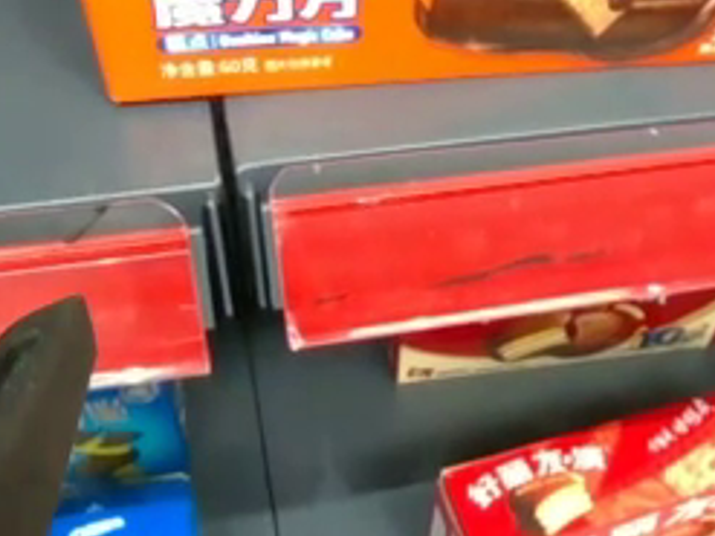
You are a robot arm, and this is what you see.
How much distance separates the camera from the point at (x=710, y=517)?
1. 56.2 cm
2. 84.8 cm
1.
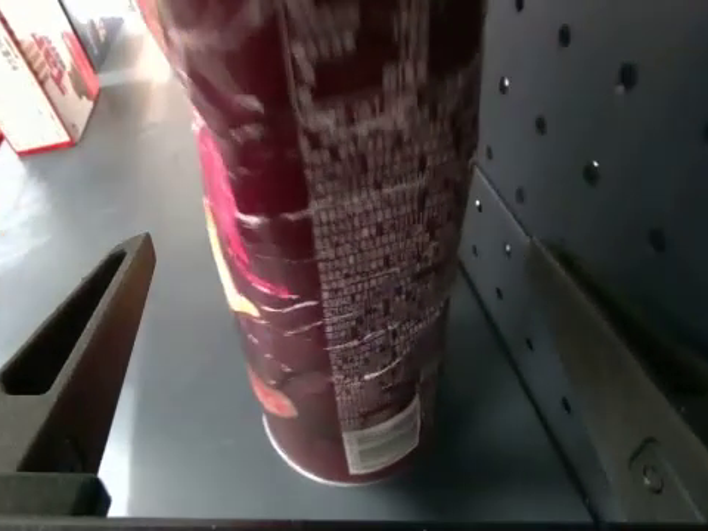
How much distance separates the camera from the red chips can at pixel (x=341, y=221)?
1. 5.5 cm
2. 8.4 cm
2.
